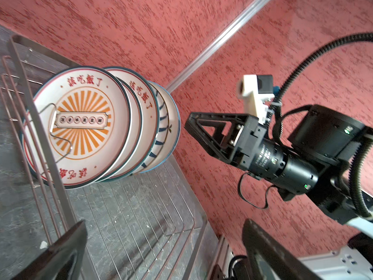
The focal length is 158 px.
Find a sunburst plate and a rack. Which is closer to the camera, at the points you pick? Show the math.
Sunburst plate: pixel (80, 126), depth ≈ 24.7 cm
Rack: pixel (136, 218), depth ≈ 35.8 cm
Depths: 24.7 < 35.8
Closer: sunburst plate
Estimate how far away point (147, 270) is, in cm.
30.7
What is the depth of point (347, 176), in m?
0.22
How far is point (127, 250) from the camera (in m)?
0.30
